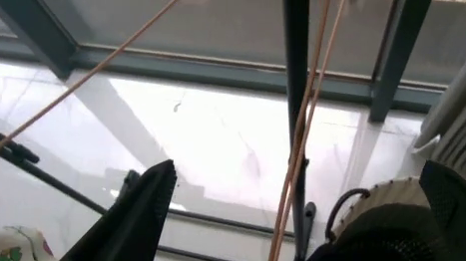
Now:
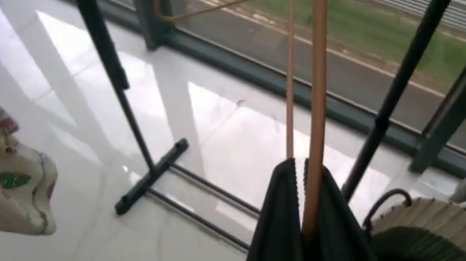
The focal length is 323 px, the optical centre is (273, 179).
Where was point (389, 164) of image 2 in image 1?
[348, 123]
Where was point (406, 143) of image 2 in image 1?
[358, 95]
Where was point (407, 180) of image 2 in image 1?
[371, 134]
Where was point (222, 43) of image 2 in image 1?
[134, 46]
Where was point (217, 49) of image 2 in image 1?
[131, 54]
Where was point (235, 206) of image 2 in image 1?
[207, 223]
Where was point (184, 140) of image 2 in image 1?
[132, 172]
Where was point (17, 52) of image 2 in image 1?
out of view
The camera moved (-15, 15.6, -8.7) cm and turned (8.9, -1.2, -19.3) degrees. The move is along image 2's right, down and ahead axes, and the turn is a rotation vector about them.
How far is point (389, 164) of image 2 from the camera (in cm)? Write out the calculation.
Same point in image 1: (348, 123)
Lens distortion: small
Without the rotation = (348, 123) rotated by (-8.9, 1.2, 19.3) degrees = (360, 201)
Disparity in y = 201 - 164 = 37 px
Pixels from centre = 201 - 179 = 22 px
Depth = (focal length · move down - pixels from centre · move ahead) / disparity = (323 · 15.6 - 22 · (-8.7)) / 37 = (5038.8 - (-191.4)) / 37 = 5230.2 / 37 = 141.4 cm
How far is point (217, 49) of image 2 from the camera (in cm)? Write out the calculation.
Same point in image 1: (131, 54)
Lens distortion: small
Without the rotation = (131, 54) rotated by (-8.9, 1.2, 19.3) degrees = (184, 73)
Disparity in x = 184 - 217 = -33 px
Pixels from centre = 184 - 273 = -89 px
Depth = (focal length · move right - pixels from centre · move ahead) / disparity = (323 · (-15) - (-89) · (-8.7)) / (-33) = (-4845 - 774.3) / (-33) = -5619.3 / (-33) = 170.3 cm
